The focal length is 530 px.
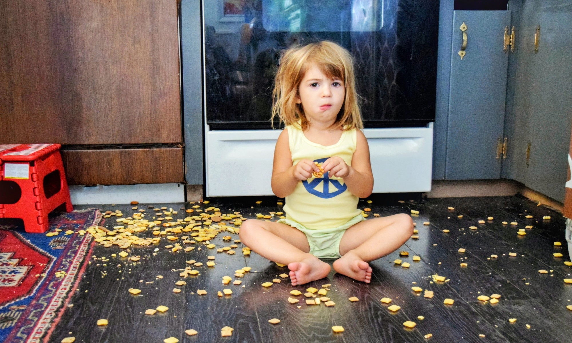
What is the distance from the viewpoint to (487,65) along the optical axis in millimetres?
2117

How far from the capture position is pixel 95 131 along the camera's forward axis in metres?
1.99

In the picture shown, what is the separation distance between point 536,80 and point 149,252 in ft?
5.06

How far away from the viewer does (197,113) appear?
2053mm

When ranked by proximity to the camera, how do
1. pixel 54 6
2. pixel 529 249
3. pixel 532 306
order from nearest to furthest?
pixel 532 306 < pixel 529 249 < pixel 54 6

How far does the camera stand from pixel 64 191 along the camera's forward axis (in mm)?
1944

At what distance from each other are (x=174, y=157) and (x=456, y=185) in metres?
1.19

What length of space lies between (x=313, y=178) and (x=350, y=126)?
185mm

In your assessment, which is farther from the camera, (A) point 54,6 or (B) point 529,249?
(A) point 54,6

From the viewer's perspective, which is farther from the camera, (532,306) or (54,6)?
(54,6)

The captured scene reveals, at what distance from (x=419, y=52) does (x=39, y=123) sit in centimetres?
145

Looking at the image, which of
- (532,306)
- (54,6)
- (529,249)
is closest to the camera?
(532,306)

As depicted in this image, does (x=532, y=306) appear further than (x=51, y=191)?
No

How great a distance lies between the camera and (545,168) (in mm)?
1978

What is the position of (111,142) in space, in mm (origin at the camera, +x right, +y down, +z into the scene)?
(-663, -110, 2008)

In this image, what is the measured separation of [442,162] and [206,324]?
1407 mm

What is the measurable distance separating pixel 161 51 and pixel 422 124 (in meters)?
1.05

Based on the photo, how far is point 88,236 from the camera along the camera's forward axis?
167cm

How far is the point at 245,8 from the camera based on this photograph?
1908 mm

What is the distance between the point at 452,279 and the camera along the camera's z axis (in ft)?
4.38

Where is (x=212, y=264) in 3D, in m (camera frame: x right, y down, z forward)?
(-0.20, 0.25, 1.42)

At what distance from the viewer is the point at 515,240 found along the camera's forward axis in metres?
1.66

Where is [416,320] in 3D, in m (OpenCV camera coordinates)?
(0.27, 0.31, 1.10)
